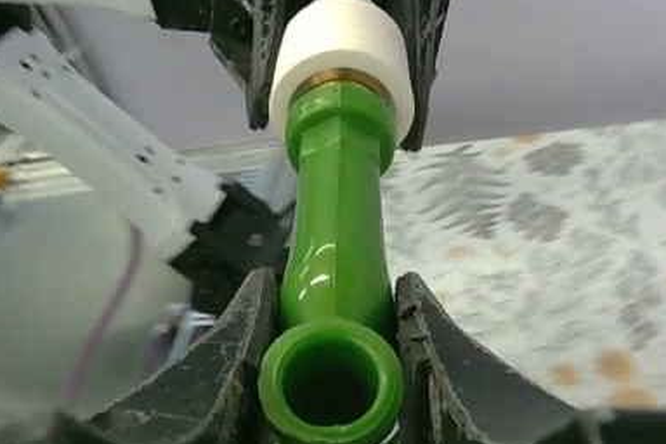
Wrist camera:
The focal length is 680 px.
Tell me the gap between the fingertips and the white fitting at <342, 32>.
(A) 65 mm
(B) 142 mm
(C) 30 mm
(A) 65 mm
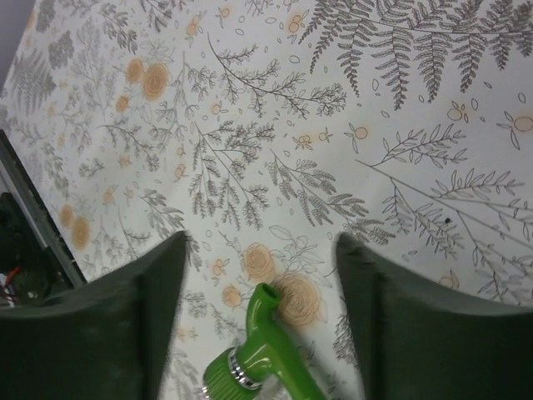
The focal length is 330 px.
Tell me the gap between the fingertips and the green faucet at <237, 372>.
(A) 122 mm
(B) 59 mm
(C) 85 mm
(A) 122 mm
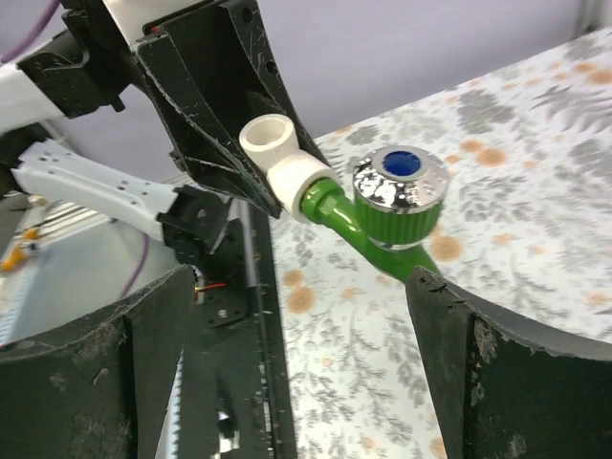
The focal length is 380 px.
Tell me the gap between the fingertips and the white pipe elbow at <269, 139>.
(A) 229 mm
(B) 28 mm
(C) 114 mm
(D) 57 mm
(C) 114 mm
